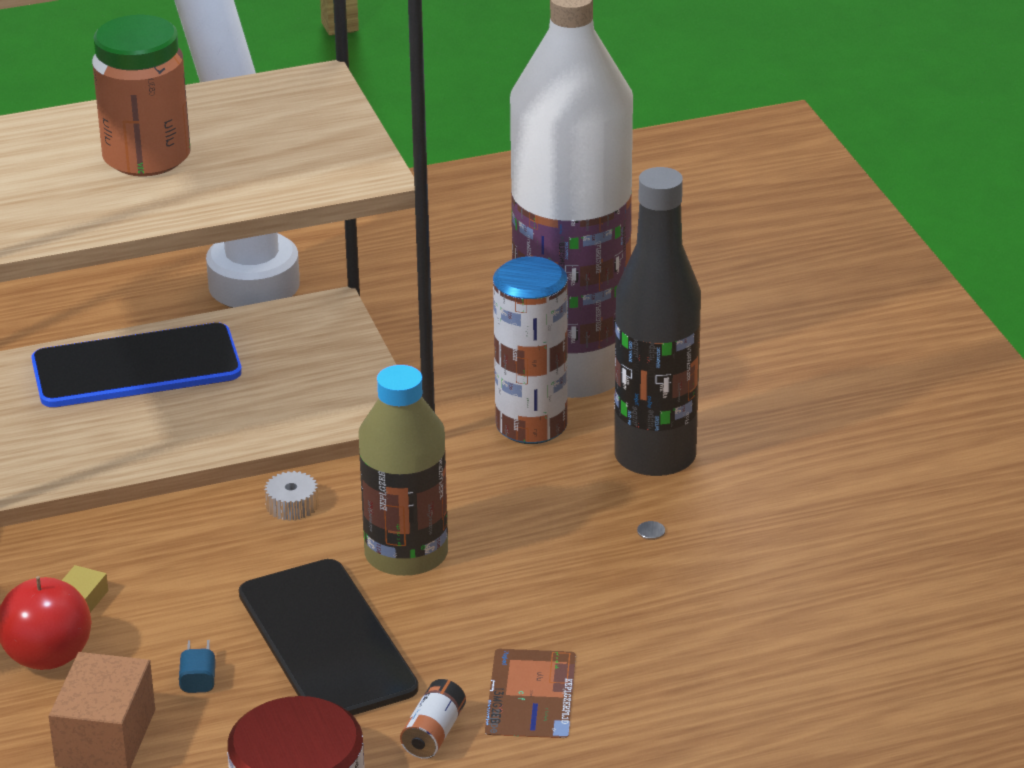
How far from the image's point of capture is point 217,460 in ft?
6.960

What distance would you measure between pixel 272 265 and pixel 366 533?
1.124ft

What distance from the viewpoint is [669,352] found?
2063mm

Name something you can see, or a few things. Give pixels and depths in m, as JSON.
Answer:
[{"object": "gear", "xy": [291, 496], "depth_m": 2.080}, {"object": "bottle", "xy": [403, 477], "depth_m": 1.983}]

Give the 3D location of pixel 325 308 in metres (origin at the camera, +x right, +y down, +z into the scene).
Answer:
(-0.145, -0.059, 2.285)

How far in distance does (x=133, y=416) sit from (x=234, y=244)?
0.192m

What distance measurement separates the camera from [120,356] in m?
2.219

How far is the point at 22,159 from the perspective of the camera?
2.081 metres

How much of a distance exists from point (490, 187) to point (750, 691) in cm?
67.1

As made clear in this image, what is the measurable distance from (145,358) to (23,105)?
2.142m

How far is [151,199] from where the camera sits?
80.07 inches

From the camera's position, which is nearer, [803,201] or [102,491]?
[102,491]

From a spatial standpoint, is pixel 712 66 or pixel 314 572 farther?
pixel 712 66

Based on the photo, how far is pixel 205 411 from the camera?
217.2 centimetres

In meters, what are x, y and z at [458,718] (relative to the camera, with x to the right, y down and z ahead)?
(-0.035, 0.217, 1.907)

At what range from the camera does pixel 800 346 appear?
2.260 meters

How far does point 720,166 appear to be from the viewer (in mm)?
2486

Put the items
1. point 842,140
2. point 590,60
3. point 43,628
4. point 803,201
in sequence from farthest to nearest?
1. point 842,140
2. point 803,201
3. point 590,60
4. point 43,628
